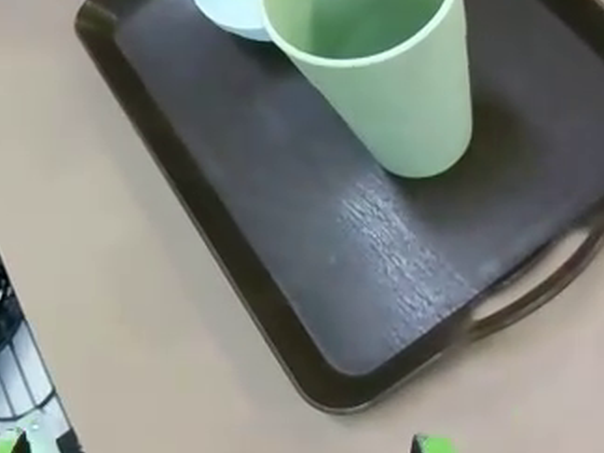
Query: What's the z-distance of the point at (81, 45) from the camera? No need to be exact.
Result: 21 in.
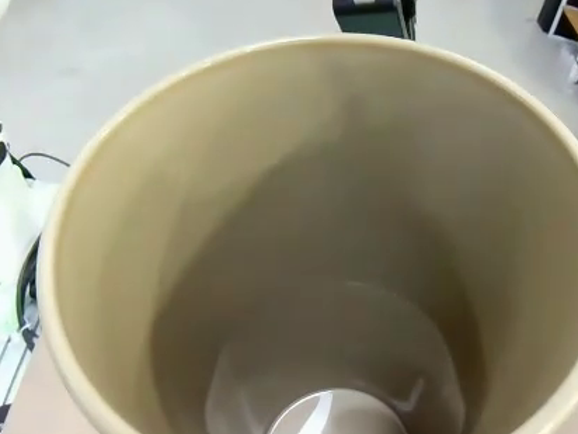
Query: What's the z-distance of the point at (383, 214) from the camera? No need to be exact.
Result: 6 in.
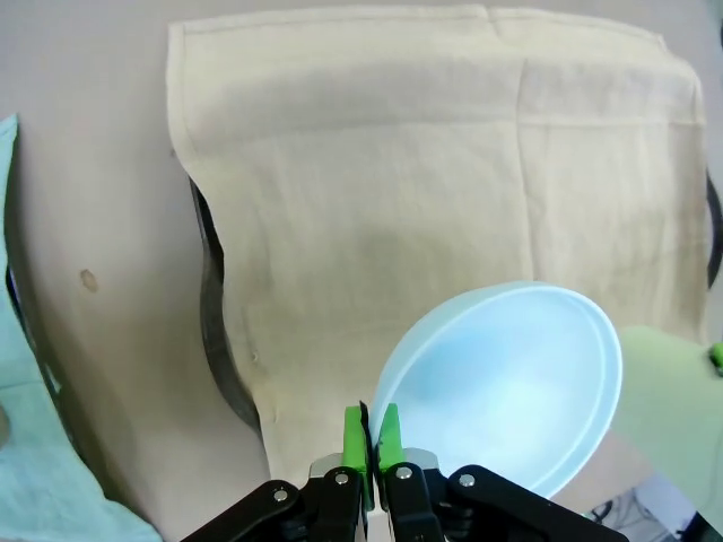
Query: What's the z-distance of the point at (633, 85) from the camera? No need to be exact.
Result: 11 in.
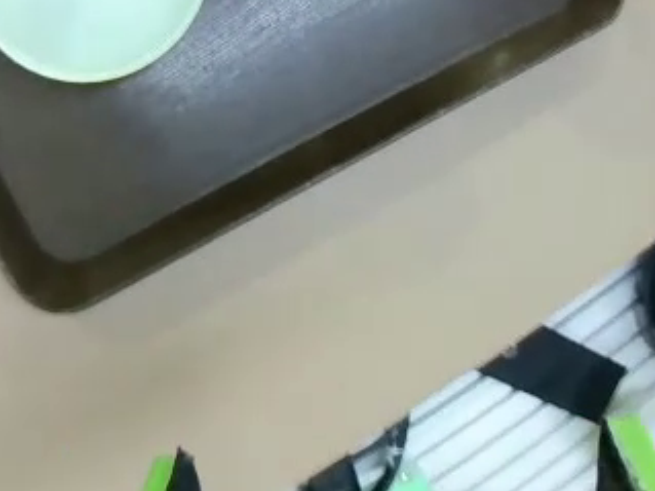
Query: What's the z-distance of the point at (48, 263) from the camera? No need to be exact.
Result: 15 in.
